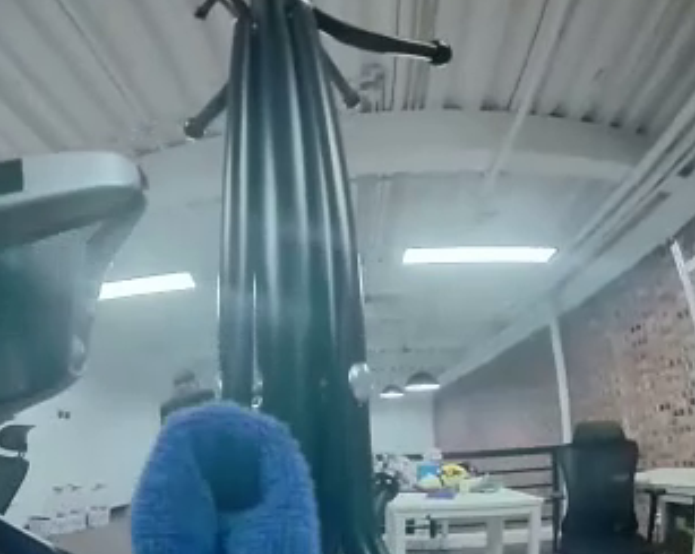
- how far away is the point at <23, 224> from the camera in this shot
Round it. Spell it out.
- ten centimetres
- Say the depth of the point at <367, 102>. Round it. Spell it out.
- two hundred twenty-two centimetres
- What's the 3D distance the point at <23, 224> to the point at <189, 335>? Round it. Spell it out.
- five hundred twenty-seven centimetres
- depth of the point at <14, 168>
Round it. Spell it out.
- ten centimetres
